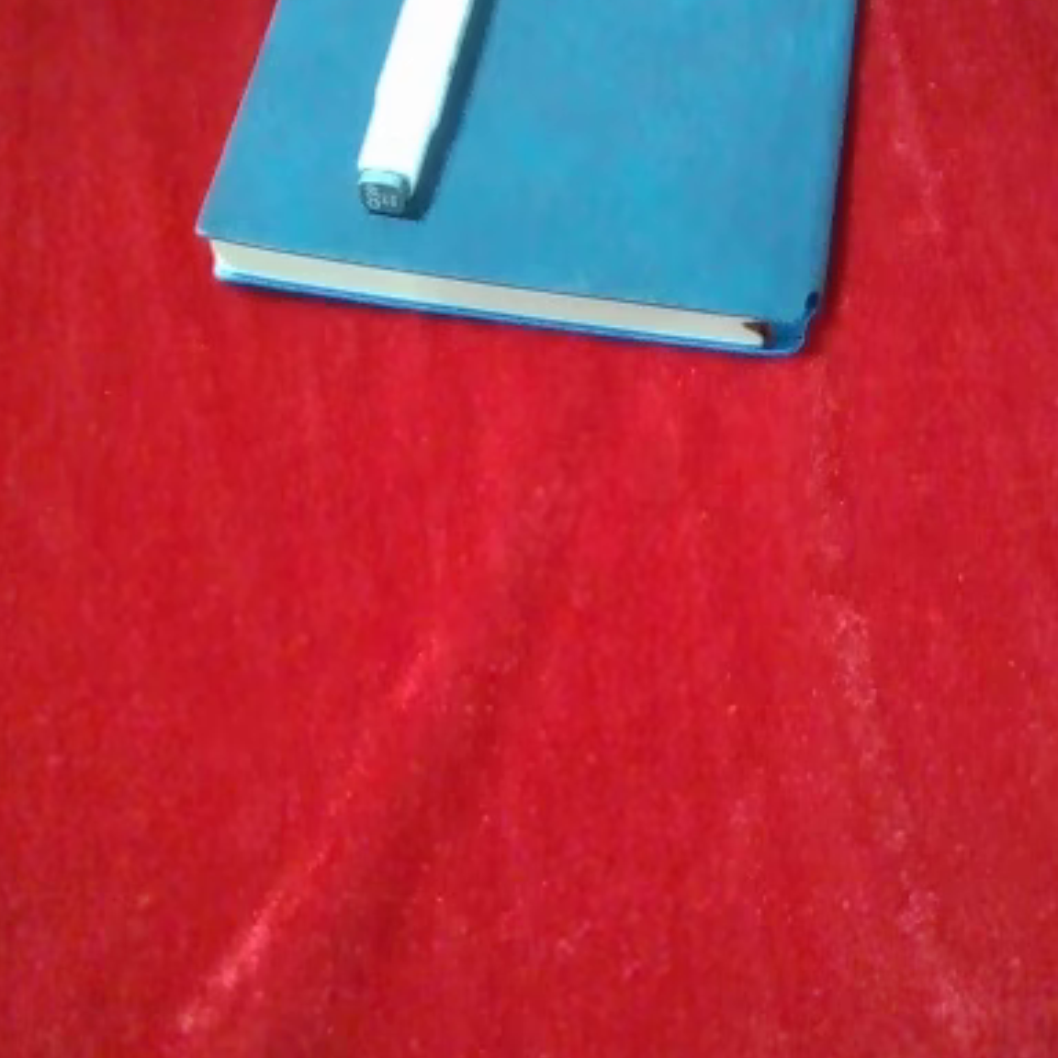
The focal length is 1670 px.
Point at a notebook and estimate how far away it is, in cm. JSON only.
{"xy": [654, 103], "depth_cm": 44.5}
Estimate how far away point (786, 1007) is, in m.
0.34
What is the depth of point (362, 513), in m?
0.40
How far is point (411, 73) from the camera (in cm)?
43.4
